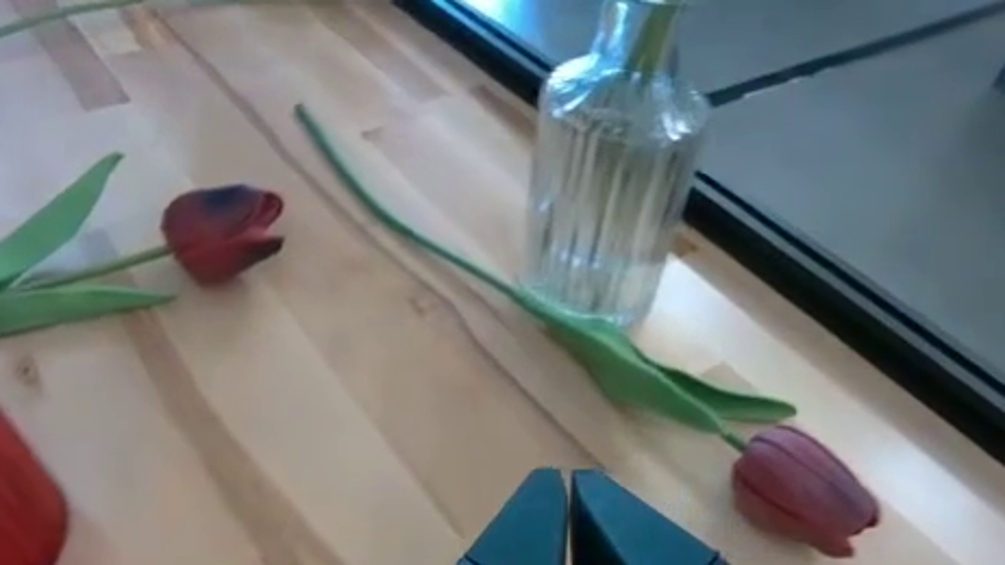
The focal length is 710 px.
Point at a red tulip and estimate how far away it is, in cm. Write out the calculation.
Position in the image: (805, 483)
Edge pixels: (775, 534), (832, 454)
Size in the image = sqrt((832 - 775)^2 + (534 - 454)^2) = 98 px
Physical size ≈ 3.1 cm
Depth = focal length * physical size / size in the image = 710 * 3.1 / 98 = 22.5 cm
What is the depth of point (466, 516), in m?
0.232
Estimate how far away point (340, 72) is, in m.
0.405
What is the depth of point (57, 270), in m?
0.284
